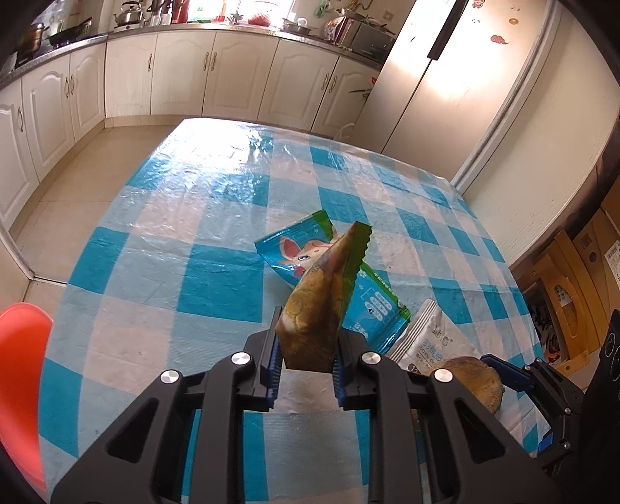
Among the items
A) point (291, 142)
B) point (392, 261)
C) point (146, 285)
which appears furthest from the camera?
point (291, 142)

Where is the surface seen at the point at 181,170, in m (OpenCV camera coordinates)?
(-0.132, -0.088, 0.213)

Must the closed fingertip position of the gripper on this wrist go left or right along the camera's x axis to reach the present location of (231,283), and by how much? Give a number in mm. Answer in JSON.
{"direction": "left", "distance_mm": 51}

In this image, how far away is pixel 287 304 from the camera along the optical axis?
8.7 cm

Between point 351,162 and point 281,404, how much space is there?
0.331m

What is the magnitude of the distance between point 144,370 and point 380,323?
0.508 ft

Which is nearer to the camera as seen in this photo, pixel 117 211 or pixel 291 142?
pixel 117 211

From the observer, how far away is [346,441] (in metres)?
0.106

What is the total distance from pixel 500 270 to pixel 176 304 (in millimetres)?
454

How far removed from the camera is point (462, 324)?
0.198m

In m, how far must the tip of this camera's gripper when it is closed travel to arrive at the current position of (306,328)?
0.051

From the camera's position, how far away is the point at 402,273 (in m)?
0.216

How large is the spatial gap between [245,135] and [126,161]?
122.3 cm

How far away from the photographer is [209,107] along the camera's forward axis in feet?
4.285

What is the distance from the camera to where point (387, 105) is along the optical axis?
947 mm

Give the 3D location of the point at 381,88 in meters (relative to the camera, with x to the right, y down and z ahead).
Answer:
(0.390, -0.862, 0.983)

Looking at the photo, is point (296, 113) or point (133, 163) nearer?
point (133, 163)

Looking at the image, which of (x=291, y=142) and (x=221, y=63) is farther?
(x=221, y=63)

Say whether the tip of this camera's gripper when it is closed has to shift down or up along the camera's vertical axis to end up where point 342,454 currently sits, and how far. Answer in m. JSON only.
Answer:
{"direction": "down", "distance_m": 0.082}

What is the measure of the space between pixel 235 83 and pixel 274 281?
159.7 cm

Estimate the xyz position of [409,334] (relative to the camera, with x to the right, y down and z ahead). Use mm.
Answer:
(77, 61, 160)

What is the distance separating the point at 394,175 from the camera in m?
0.369

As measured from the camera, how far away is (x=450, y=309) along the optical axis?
0.674ft

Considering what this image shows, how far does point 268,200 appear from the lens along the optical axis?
0.729ft

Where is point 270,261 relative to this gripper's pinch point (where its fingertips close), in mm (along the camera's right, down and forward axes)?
(-25, -29, 32)

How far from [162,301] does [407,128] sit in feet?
3.299

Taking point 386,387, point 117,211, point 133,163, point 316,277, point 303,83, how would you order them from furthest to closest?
point 303,83 > point 133,163 > point 117,211 > point 316,277 > point 386,387
